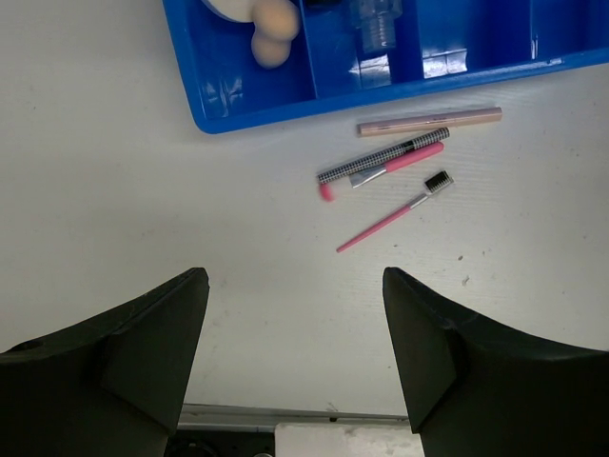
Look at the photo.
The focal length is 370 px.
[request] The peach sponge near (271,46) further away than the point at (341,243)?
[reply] no
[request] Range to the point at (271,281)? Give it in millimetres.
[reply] 396 millimetres
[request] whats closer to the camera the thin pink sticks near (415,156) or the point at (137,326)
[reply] the point at (137,326)
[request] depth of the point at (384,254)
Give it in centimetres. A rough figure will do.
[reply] 39 centimetres
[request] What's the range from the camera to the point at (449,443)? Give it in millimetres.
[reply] 84 millimetres
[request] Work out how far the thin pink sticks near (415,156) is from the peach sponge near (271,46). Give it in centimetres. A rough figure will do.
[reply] 16 centimetres
